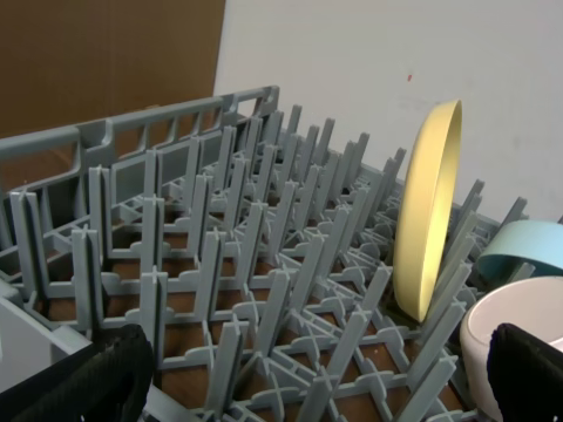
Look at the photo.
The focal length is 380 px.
Operator check: the round yellow plate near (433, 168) left or right of TCP?
Answer: Right.
Would a 10 cm advance of the TCP along its approach vector fall short of the round yellow plate?
Answer: Yes.
